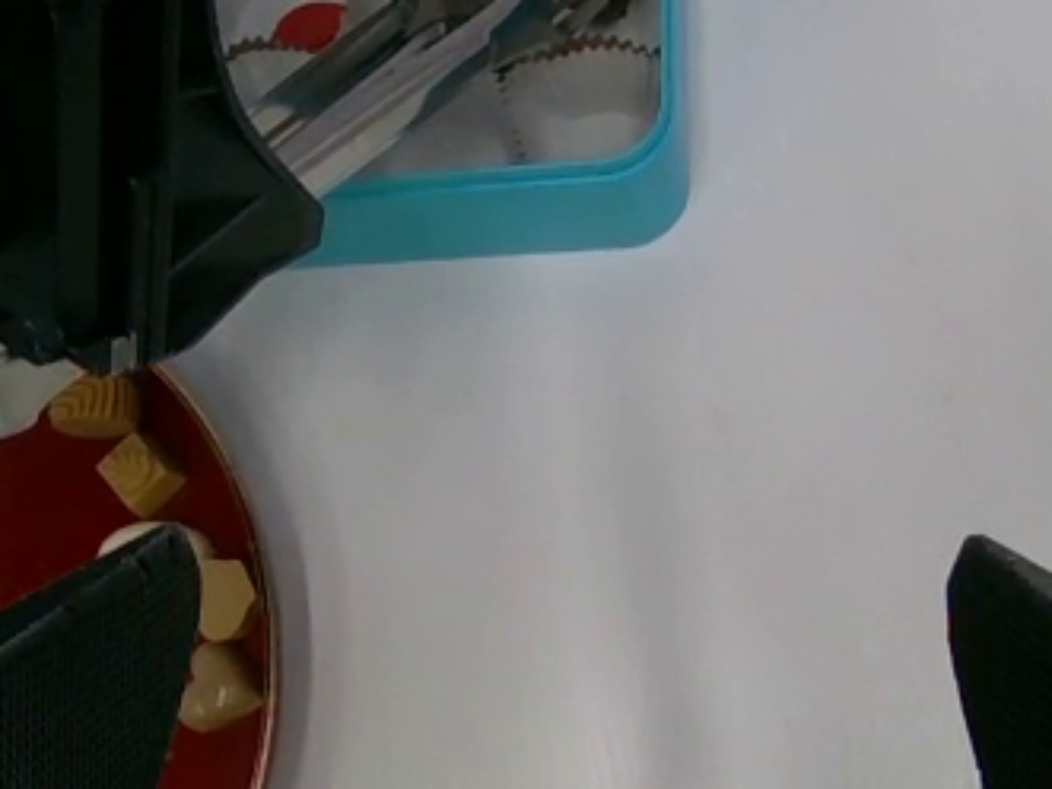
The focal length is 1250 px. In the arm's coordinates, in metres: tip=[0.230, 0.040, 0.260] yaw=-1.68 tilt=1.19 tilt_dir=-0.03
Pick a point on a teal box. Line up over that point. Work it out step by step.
Teal box: at (532, 208)
Where the gripper would land: (731, 711)
Offset right in the picture ≈ -0.057 m
Offset up in the picture ≈ 0.157 m
Picture right, in the arm's axes = (cos(yaw), sin(yaw)) = (cos(-1.68), sin(-1.68)) = (-0.109, -0.994)
Picture up, in the arm's axes = (-sin(yaw), cos(yaw)) = (0.994, -0.109)
Move = offset right × picture right + offset up × picture up = -0.057 × (-0.109, -0.994) + 0.157 × (0.994, -0.109) = (0.162, 0.040) m
Target = tip + move = (0.230, 0.040) + (0.162, 0.040) = (0.392, 0.080) m
Length of the move = √(0.162² + 0.040²) = 0.167 m
Lined up already (within 0.02 m)? 0.167 ≥ 0.02, so no
